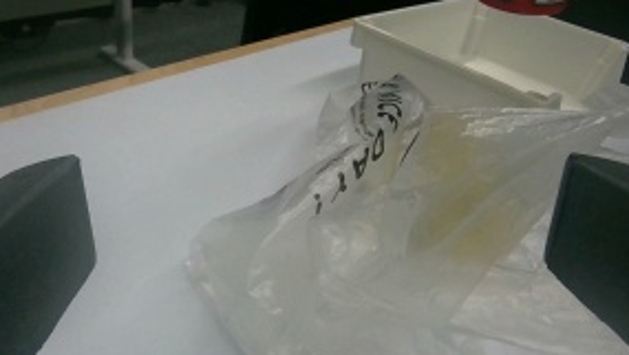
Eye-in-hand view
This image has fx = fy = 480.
the surface at 292,168 depth estimate	388 millimeters.
the surface at 144,190 distance from viewpoint	327 millimeters.
the surface at 369,166 camera depth	240 millimeters.
camera range to the surface at 124,23	1808 millimeters.
the surface at 334,303 camera distance	204 millimeters.
the surface at 210,42 depth (from camera)	2258 millimeters.
